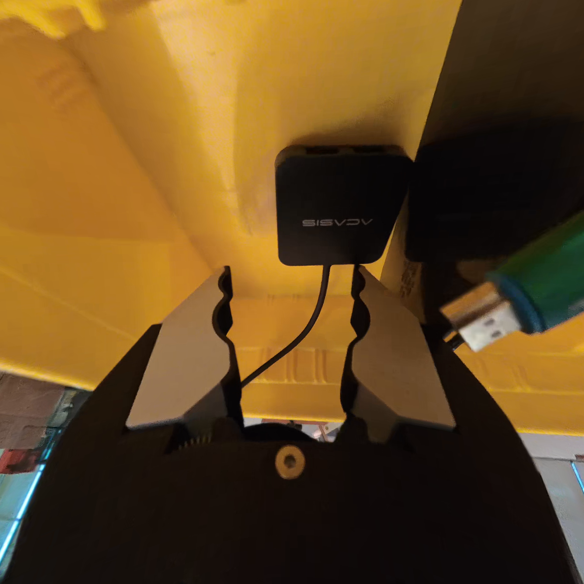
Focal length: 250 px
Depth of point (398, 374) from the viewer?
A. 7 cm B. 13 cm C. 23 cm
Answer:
A.
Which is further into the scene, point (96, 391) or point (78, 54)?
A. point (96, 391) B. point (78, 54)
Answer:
B.
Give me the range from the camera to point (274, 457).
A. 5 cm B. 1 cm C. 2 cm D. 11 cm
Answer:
A.
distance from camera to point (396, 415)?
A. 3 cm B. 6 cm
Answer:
B.
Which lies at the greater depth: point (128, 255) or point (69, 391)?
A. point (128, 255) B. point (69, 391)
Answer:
B.
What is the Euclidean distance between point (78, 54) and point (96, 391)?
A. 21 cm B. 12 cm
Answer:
B.
